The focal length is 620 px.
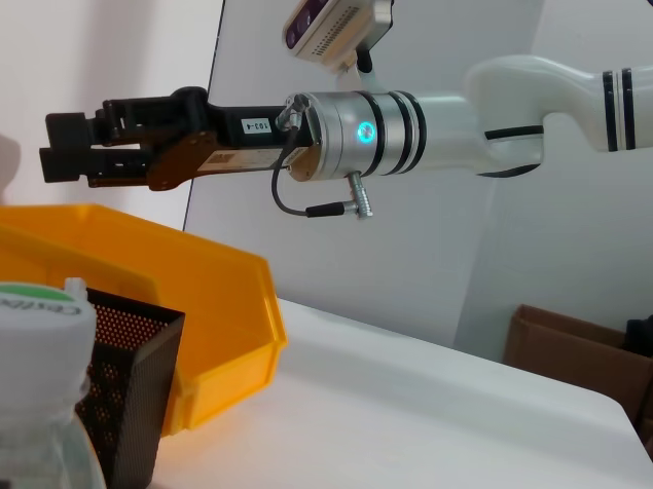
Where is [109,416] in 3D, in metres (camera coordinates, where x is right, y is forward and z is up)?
(-0.105, 0.305, -0.084)

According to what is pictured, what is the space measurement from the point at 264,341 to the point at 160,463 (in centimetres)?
12.4

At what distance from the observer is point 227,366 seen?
42.0cm

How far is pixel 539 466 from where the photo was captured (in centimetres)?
52.3

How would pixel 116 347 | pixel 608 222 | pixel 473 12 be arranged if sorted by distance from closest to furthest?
pixel 116 347, pixel 473 12, pixel 608 222

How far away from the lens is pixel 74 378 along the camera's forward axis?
0.137 metres

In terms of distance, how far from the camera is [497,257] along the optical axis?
2696 millimetres

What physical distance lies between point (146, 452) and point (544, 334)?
2.213 metres

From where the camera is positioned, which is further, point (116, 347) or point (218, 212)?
point (218, 212)

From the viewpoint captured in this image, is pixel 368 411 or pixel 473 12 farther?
pixel 473 12

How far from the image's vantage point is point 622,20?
2.328 meters

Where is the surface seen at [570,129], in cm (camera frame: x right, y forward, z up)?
(98.3, 256.5, 46.3)

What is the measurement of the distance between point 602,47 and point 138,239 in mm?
2289

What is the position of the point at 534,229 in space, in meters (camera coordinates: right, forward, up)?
(0.869, 2.648, 0.062)

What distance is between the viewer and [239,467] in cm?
41.6

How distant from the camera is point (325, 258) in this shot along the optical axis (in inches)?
33.67

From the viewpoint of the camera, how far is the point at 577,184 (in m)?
2.590

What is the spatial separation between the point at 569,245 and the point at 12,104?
2.460 metres

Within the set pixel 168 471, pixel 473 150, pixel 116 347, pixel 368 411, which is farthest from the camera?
pixel 368 411

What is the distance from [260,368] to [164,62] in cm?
42.7

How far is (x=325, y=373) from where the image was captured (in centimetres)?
61.5

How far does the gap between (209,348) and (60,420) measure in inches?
14.68

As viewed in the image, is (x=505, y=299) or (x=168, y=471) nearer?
(x=168, y=471)
